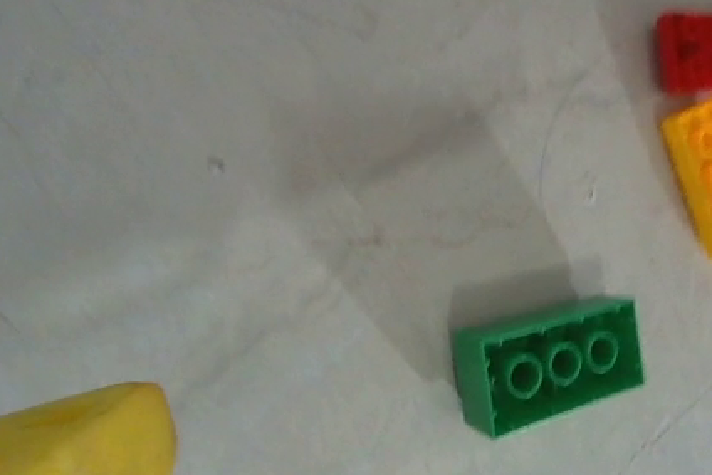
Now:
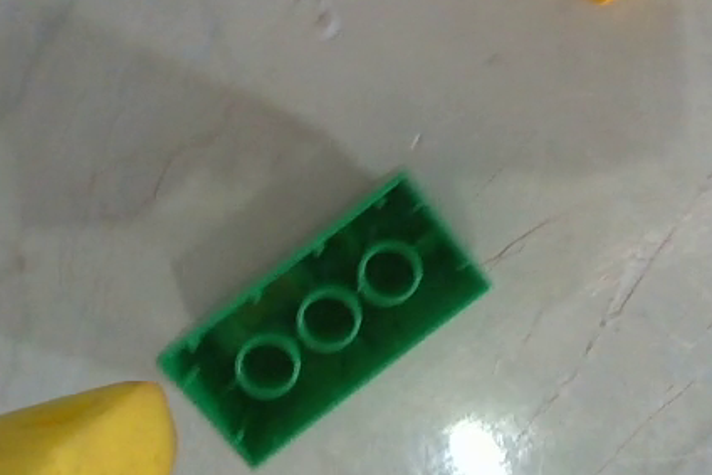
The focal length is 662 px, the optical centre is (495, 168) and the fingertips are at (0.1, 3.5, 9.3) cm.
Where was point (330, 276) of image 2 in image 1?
[572, 339]
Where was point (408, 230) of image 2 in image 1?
[616, 331]
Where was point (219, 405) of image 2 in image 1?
[491, 390]
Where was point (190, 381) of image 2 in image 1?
[486, 367]
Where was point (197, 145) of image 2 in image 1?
[503, 224]
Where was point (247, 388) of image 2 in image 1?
[509, 386]
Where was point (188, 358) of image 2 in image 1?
[491, 351]
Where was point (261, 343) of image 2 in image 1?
[527, 360]
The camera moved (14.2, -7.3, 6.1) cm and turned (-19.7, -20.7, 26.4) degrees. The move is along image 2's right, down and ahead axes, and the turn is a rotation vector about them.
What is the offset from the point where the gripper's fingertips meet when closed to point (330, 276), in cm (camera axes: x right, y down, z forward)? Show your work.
Same point in image 1: (572, 339)
Lens distortion: small
Corrected for the turn = (572, 339) rotated by (19.7, 20.7, -26.4) degrees = (851, 3)
Shift in x = 851 − 330 = 521 px
Pixels from centre = 851 − 495 = 356 px
Depth = (focal length × move right − pixels from centre × move ahead) / shift = (662 × 14.2 − 356 × 6.1) / 521 = (9400.4 − 2171.6) / 521 = 7228.8 / 521 = 13.9 cm
Right of the camera = (x − centre x) × depth / focal length = (330 − 495) × 13.9 / 662 = -3.5 cm
Down from the camera = (y − centre y) × depth / focal length = (276 − 168) × 13.9 / 662 = 2.3 cm
Offset = (right, down, depth) − fingertips = (-3.5, 2.3, 13.9) − (0.1, 3.5, 9.3) = (-3.6, -1.2, 4.6) cm
Between the fingers? no
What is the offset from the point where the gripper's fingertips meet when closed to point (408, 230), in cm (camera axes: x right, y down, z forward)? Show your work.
Same point in image 1: (616, 331)
Lens distortion: small
Corrected for the turn = (616, 331) rotated by (19.7, 20.7, -26.4) degrees = (901, -30)
Shift in x = 901 − 408 = 493 px
Pixels from centre = 901 − 495 = 406 px
Depth = (focal length × move right − pixels from centre × move ahead) / shift = (662 × 14.2 − 406 × 6.1) / 493 = (9400.4 − 2476.6) / 493 = 6923.8 / 493 = 14.0 cm
Right of the camera = (x − centre x) × depth / focal length = (408 − 495) × 14.0 / 662 = -1.8 cm
Down from the camera = (y − centre y) × depth / focal length = (230 − 168) × 14.0 / 662 = 1.3 cm
Offset = (right, down, depth) − fingertips = (-1.8, 1.3, 14.0) − (0.1, 3.5, 9.3) = (-1.9, -2.2, 4.7) cm
Between the fingers? no
